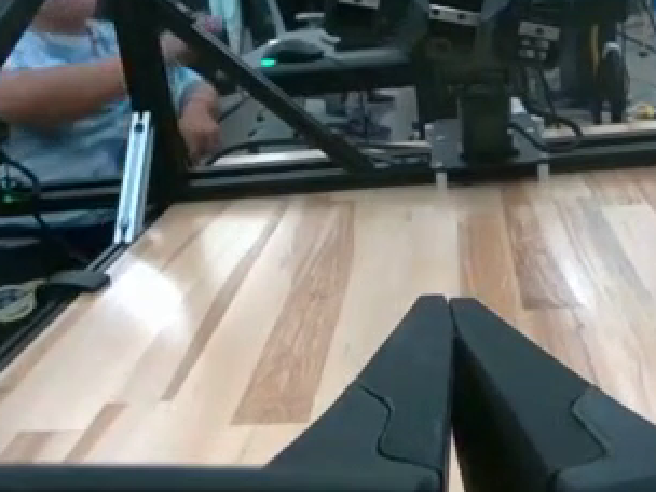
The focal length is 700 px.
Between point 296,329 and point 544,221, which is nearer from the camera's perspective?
point 296,329

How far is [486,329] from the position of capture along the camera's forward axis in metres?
0.091

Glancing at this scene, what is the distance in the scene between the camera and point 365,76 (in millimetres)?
1260

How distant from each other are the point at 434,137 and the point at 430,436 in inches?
29.80

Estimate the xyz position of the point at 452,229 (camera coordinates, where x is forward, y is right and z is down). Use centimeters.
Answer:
(62.7, 11.3, -1.5)

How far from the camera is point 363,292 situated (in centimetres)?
54.1

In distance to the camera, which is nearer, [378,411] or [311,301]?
[378,411]

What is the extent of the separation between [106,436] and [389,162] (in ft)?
1.467

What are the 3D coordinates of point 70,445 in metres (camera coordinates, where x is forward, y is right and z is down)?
(0.418, -0.146, 0.113)

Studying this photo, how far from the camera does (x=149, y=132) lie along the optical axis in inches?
30.38

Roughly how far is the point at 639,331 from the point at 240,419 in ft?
0.833

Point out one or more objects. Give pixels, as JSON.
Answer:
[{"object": "person", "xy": [87, 76]}]

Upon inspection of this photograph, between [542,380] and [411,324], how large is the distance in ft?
0.070

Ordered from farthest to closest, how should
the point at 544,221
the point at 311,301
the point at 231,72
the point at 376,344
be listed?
1. the point at 231,72
2. the point at 544,221
3. the point at 311,301
4. the point at 376,344

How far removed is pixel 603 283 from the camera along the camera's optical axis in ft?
1.640

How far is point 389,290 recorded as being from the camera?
53.8 cm

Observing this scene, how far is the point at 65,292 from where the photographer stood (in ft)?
2.022

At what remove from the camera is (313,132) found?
75.6 cm
